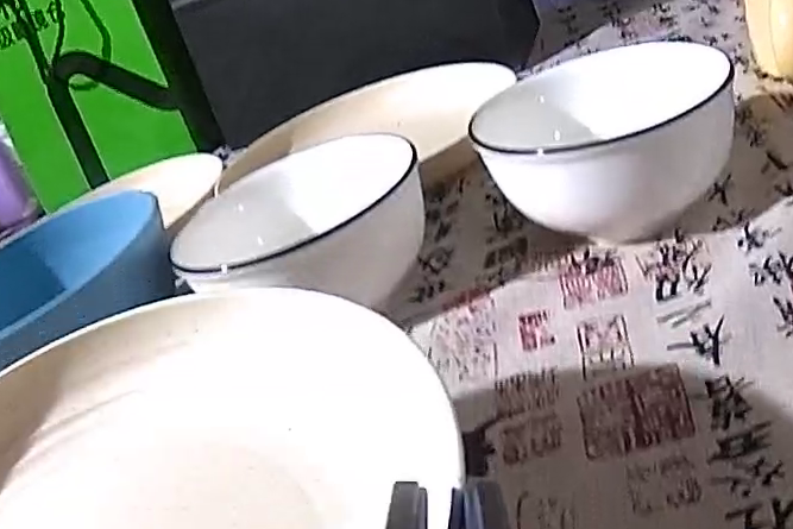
* **the green paper bag located at (58, 4) → the large cream plate located at (203, 433) length:** 582 millimetres
* **estimated width of the bowl located at (606, 143):** 102 millimetres
* **less depth (the large cream plate located at (203, 433) vs the green paper bag located at (58, 4)):** the large cream plate
